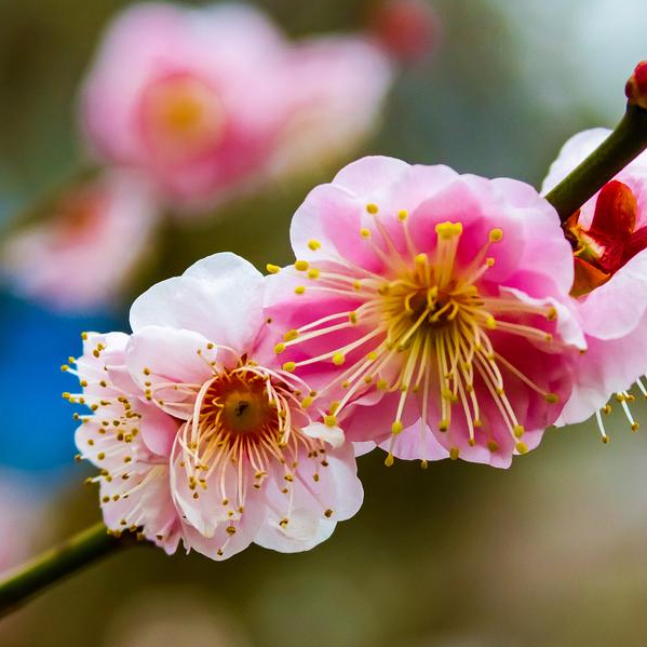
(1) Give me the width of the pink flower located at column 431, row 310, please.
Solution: 2.5 cm
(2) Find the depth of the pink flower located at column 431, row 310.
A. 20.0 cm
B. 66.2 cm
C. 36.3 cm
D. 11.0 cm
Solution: D.
